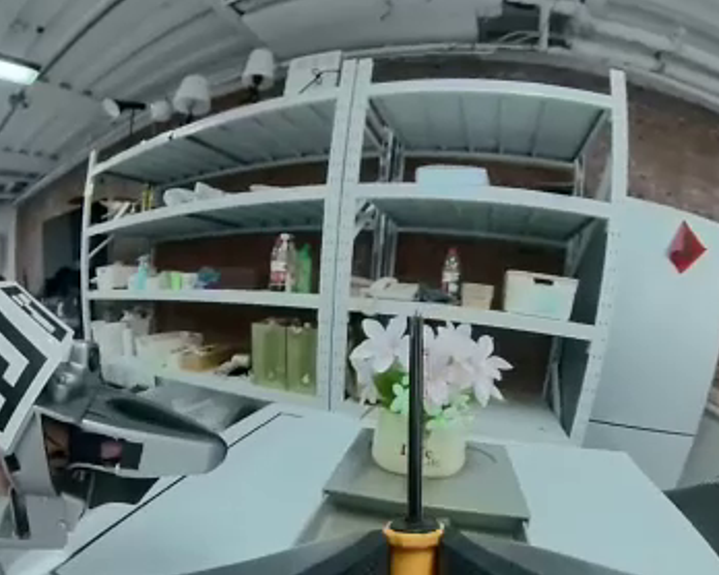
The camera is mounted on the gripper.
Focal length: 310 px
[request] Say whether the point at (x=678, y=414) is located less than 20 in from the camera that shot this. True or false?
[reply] false
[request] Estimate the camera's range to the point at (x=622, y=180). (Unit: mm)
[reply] 867 mm
